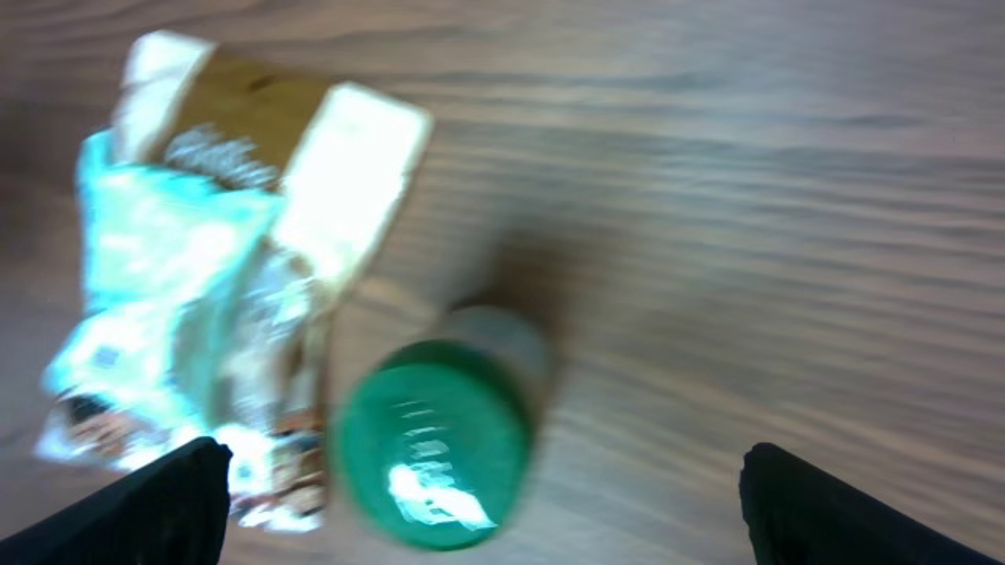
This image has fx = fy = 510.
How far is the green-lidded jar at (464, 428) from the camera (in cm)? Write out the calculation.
Actual size ≈ 5.8 cm
Edge pixels: (351, 395), (532, 449)
Size in the image = √((532 − 351)² + (449 − 395)²) = 189 px
Depth = focal length × actual size ÷ size in the image = 510 × 5.8 ÷ 189 = 15.7 cm
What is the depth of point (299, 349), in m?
0.24
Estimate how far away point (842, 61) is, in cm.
18.7
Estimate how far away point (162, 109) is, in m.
0.24
